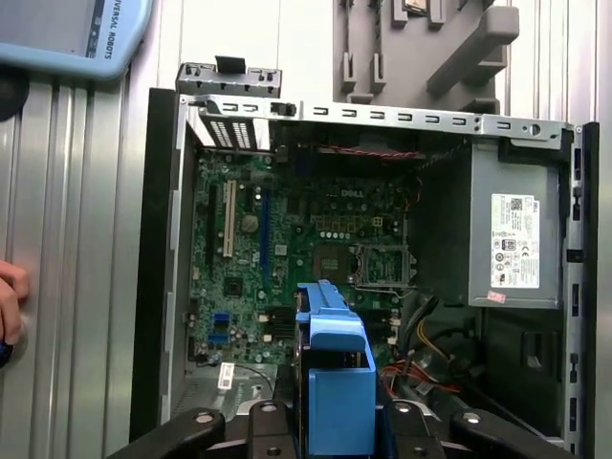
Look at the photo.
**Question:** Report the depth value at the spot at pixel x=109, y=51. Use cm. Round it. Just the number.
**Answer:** 41

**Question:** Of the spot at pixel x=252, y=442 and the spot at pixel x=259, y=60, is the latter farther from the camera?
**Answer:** Yes

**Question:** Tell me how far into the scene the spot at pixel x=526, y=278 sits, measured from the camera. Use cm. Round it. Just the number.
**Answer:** 31

